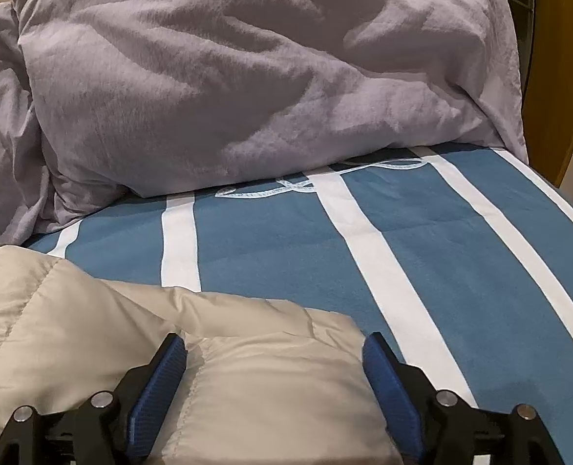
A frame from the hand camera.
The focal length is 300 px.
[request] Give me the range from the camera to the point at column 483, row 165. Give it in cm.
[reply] 28.1 centimeters
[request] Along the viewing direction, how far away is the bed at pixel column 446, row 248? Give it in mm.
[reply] 196 millimeters
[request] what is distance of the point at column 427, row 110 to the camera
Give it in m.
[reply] 0.261 meters
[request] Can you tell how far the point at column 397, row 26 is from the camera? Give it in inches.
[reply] 8.5 inches
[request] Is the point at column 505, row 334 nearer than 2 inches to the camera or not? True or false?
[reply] False
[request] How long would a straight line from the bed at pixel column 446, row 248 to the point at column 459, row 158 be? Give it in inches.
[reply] 6.1 inches
